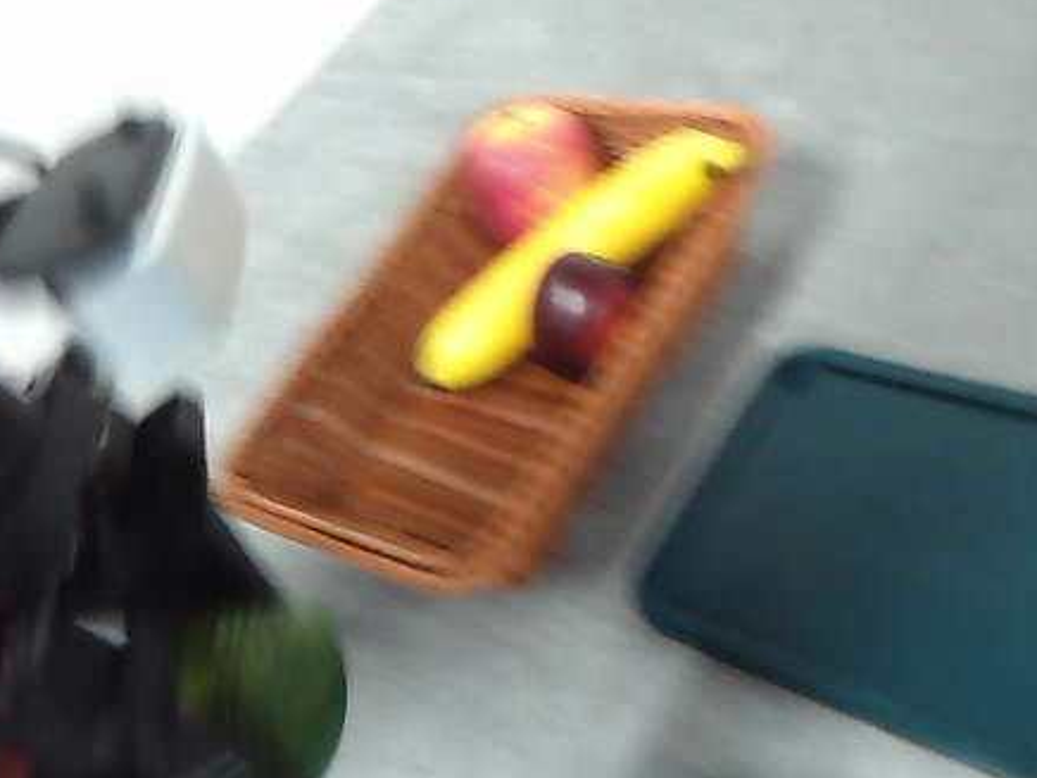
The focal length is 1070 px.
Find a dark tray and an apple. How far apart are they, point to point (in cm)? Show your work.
Dark tray: at (997, 574), depth ≈ 43.1 cm
Apple: at (526, 153), depth ≈ 56.8 cm
Gap in the image plane ≈ 29.8 cm
Depth gap = 56.8 - 43.1 = 13.7 cm
Total distance = √(gap in the image plane² + depth gap²) = √(29.8² + 13.7²) = 32.8 cm
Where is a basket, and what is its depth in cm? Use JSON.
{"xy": [443, 491], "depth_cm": 55.4}
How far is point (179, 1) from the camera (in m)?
0.773
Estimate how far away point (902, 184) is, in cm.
56.6
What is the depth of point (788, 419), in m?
0.508
